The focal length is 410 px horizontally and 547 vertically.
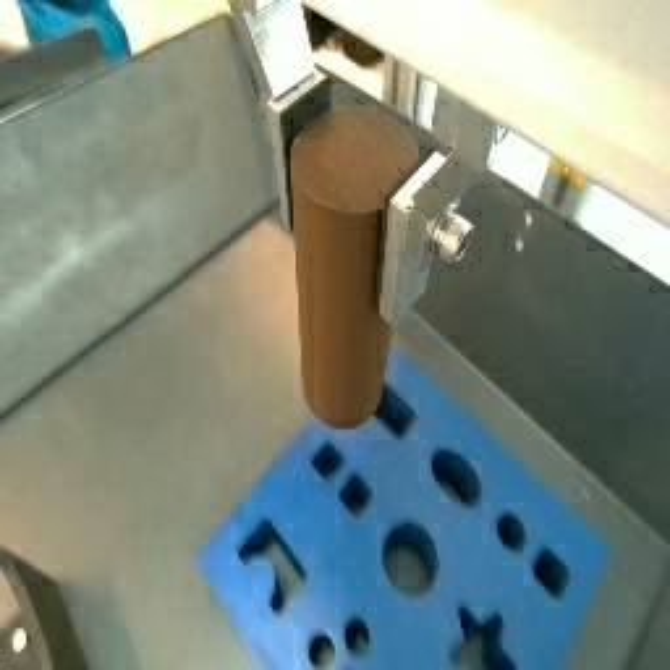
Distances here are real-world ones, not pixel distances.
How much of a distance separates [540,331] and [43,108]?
0.57 m

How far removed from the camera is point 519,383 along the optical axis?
0.42m

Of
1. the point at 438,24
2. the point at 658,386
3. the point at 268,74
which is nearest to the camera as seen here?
the point at 438,24

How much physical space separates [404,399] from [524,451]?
0.441 ft

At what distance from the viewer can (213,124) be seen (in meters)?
0.57

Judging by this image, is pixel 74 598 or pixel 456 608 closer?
pixel 456 608

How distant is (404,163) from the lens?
121mm

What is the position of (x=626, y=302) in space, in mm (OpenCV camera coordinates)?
(233, -19, 314)

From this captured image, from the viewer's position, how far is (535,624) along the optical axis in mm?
290

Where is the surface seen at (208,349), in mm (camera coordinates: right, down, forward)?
(-142, 13, 486)

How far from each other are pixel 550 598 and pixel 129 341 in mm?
472

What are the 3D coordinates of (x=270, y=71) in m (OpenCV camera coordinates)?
(-0.017, -0.059, 0.122)

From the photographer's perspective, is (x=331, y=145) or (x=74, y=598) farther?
(x=74, y=598)

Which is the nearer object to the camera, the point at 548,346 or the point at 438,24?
the point at 438,24

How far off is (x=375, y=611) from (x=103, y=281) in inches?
16.51

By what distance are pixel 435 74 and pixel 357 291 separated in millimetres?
58

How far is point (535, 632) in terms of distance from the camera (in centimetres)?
28.8

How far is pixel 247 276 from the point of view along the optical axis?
1.770 feet

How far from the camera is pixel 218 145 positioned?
1.866 ft

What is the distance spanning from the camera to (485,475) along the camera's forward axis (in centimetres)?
34.5

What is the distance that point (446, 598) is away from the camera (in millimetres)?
301

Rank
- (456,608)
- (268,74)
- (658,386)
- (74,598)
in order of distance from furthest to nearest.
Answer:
1. (74,598)
2. (658,386)
3. (456,608)
4. (268,74)

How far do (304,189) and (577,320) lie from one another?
321mm
